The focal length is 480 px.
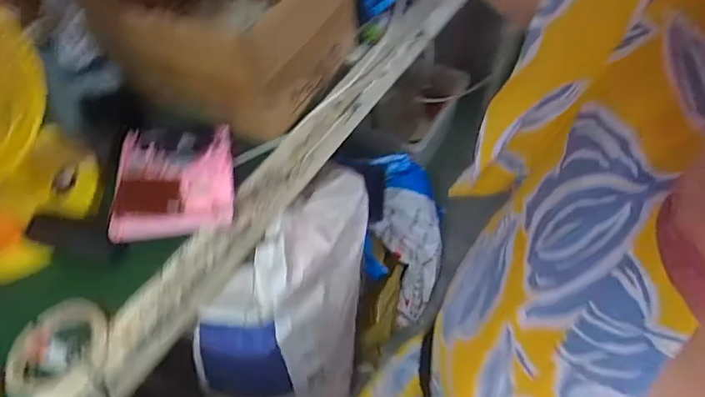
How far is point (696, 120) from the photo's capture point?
0.625 ft

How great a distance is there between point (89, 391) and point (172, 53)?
36.1cm

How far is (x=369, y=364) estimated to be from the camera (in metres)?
1.124

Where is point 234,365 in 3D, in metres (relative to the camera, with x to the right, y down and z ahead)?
(-0.157, 0.222, 0.644)

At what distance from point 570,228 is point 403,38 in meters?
0.584

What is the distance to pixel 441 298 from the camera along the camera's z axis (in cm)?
124.0

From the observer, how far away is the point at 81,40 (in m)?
0.757

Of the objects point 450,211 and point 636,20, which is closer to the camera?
point 636,20

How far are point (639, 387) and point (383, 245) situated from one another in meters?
0.929

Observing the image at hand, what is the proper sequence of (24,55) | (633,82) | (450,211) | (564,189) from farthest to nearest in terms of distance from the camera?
(450,211)
(24,55)
(564,189)
(633,82)

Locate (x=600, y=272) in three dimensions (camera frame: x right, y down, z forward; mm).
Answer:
(113, 34, 221)

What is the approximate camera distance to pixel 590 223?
0.226 meters

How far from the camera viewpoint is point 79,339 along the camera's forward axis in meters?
0.506

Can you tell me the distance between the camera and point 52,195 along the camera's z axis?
59.5 cm

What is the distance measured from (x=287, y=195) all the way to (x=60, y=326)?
284 millimetres

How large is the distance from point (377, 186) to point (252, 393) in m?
0.543

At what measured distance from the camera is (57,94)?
774mm

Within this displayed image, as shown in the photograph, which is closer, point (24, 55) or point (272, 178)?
point (24, 55)

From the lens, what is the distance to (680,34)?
7.50 inches

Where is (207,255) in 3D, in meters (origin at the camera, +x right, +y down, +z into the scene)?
(-0.166, 0.066, 0.557)

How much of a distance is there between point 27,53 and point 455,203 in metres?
1.063

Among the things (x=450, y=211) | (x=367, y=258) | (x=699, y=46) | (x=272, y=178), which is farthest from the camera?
(x=450, y=211)

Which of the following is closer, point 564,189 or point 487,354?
point 564,189
